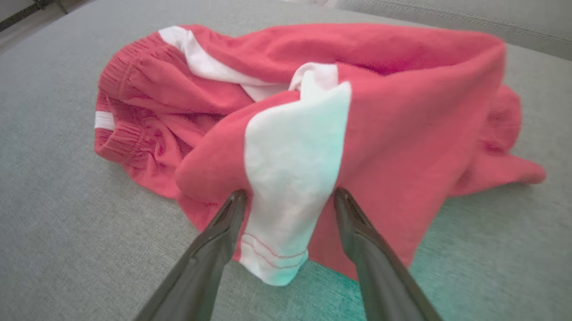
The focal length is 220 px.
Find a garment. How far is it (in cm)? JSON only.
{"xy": [380, 111], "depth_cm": 8.9}
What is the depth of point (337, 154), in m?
0.090
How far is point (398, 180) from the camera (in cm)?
10.7
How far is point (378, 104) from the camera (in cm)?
8.8
